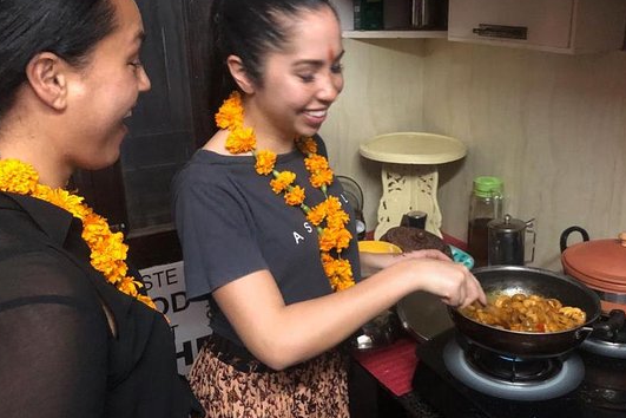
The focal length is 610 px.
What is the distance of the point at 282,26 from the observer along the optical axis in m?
0.96

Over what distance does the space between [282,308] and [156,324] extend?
0.19 metres

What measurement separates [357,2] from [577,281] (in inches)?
36.6

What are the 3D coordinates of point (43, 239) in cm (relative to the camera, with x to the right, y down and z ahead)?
(-27, 3, 62)

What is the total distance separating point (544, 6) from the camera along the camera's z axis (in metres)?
1.16

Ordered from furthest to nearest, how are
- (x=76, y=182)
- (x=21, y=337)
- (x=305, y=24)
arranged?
(x=76, y=182), (x=305, y=24), (x=21, y=337)

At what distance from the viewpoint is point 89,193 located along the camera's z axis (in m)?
1.49

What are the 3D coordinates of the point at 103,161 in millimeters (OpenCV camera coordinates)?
(-252, -57, 745)

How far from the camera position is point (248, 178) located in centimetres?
101

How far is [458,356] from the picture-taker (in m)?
1.10

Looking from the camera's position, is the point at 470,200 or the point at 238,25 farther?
the point at 470,200

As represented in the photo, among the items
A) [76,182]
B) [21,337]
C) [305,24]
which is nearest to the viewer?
[21,337]

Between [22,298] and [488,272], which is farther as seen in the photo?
[488,272]

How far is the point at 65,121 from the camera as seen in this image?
0.68 meters

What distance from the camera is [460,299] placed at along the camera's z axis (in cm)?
93

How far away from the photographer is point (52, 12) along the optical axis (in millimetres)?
609

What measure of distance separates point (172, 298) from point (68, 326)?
1.09 metres

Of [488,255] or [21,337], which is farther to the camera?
[488,255]

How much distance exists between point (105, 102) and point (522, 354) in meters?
0.71

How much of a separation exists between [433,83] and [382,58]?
18cm

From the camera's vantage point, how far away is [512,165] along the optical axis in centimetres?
157

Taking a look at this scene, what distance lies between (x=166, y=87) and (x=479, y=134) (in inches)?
32.9

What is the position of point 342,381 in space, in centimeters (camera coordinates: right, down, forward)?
(6, 33, 118)
